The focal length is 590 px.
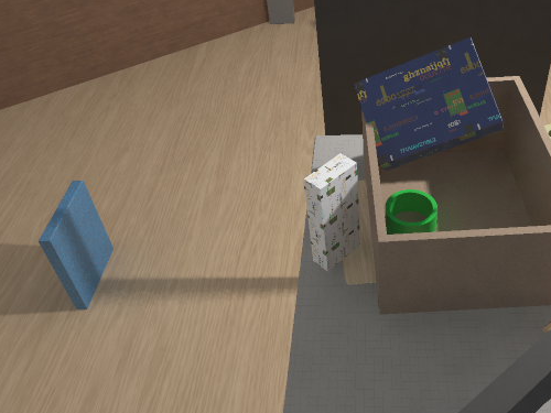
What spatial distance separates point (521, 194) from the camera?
107.5 centimetres

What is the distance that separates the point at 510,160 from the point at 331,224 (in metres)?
0.430

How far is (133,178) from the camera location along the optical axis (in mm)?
2666

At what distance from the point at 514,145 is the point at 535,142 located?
12.6 cm

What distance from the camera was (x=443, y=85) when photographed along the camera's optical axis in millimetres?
977

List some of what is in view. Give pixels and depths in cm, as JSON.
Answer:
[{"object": "box", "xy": [333, 210], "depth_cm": 93.8}]

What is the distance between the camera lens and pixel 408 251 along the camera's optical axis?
2.743 feet

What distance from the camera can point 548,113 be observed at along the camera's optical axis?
2645 mm

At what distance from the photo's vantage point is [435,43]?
1.420 m

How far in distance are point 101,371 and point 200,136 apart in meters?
1.225

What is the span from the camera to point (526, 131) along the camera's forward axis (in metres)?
1.019

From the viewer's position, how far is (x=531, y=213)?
3.361 ft

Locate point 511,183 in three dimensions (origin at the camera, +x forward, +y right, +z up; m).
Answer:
(1.108, 0.455, 0.043)

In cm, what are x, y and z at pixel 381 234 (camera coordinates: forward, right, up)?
(83.5, 15.1, -3.9)

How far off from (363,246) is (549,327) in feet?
1.084
